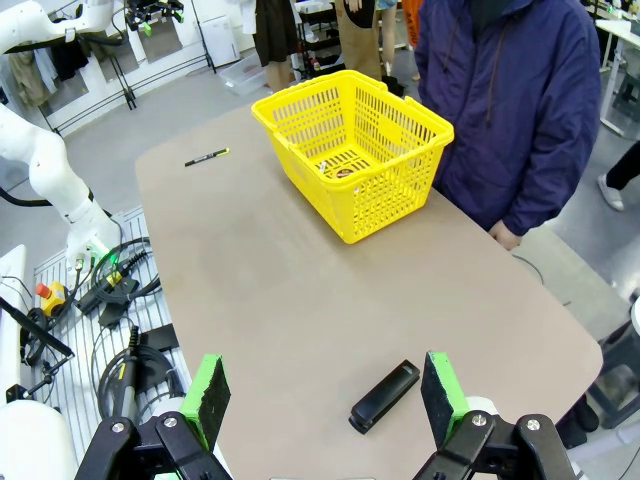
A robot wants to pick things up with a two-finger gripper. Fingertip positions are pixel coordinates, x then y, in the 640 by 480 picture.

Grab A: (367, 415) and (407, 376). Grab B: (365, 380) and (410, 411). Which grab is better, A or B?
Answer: B

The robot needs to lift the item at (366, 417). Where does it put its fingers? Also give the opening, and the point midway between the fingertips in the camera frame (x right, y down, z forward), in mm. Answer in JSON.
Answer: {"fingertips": [[371, 386], [399, 411]], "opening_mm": 56, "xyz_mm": [92, 212, 479]}

